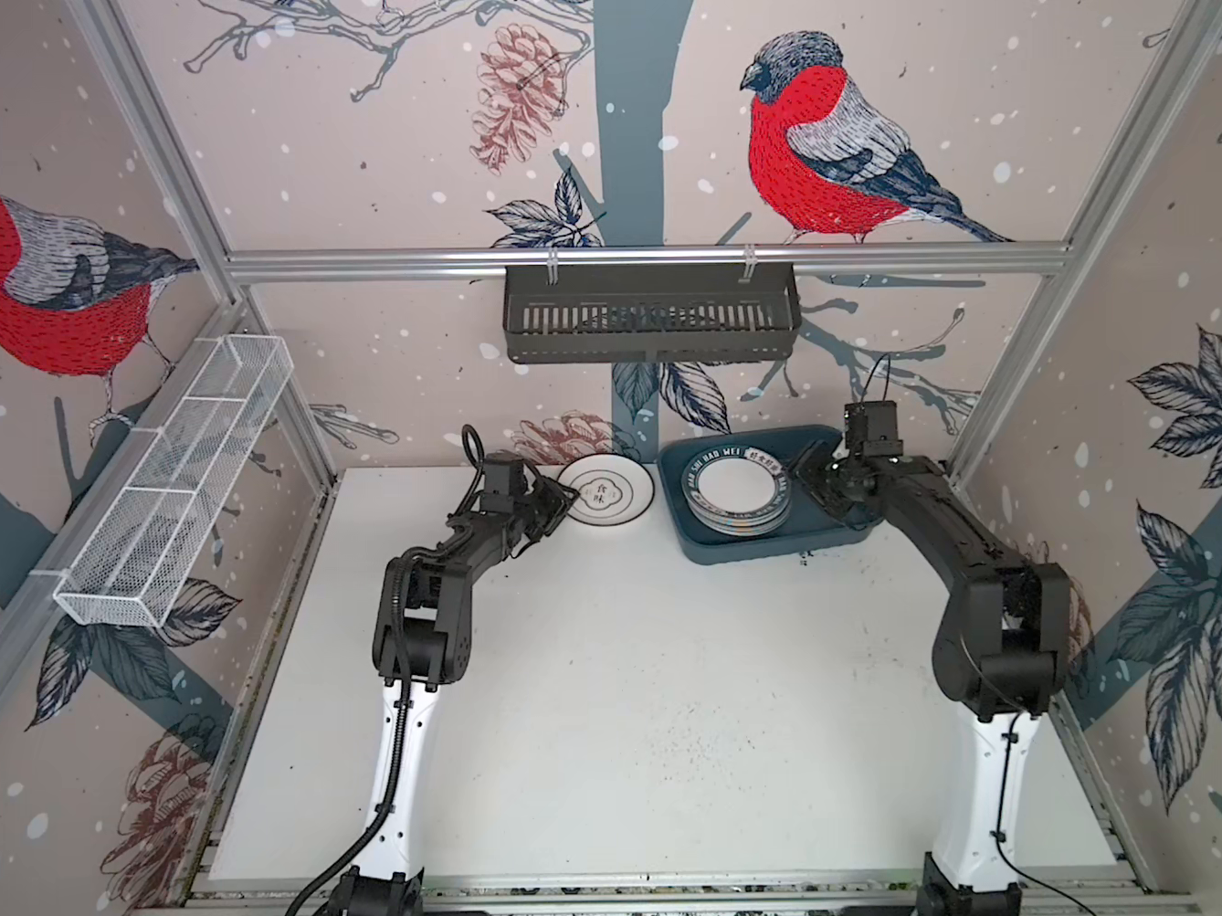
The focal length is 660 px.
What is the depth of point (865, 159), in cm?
87.3
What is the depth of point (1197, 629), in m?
0.748
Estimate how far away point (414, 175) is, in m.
0.888
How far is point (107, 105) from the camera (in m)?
0.764
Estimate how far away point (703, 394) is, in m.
1.162
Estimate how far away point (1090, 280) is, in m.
0.935
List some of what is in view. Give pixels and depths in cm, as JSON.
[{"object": "black hanging wire basket", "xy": [607, 314], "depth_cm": 107.5}, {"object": "teal plastic bin", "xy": [700, 542], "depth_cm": 107.6}]
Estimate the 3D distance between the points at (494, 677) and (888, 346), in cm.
81.5
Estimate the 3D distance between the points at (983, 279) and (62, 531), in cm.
121.7
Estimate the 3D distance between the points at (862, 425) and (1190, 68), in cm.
53.0
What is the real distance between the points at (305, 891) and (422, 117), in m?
0.895
